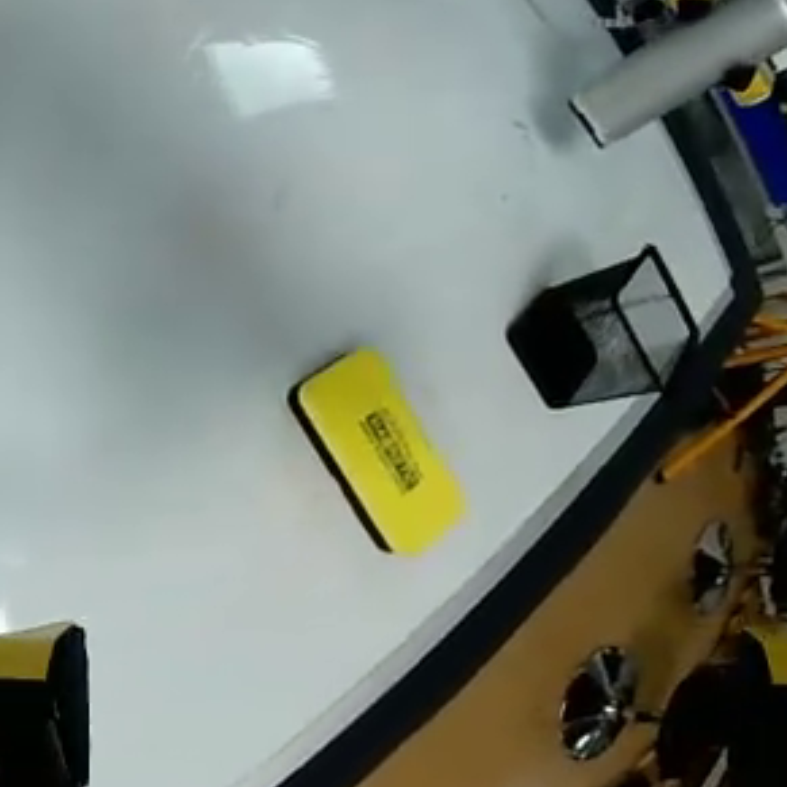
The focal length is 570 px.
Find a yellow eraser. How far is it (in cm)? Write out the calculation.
Position in the image: (361, 425)
Endpoints: (327, 366), (434, 539)
Size in the image = √((434 − 327)² + (539 − 366)²) = 203 px
Actual size ≈ 11.0 cm
Distance from the camera = focal length × actual size ÷ size in the image = 570 × 11.0 ÷ 203 = 30.9 cm
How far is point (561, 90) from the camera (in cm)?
49.1
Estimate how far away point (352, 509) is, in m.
0.308
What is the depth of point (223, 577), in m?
0.262
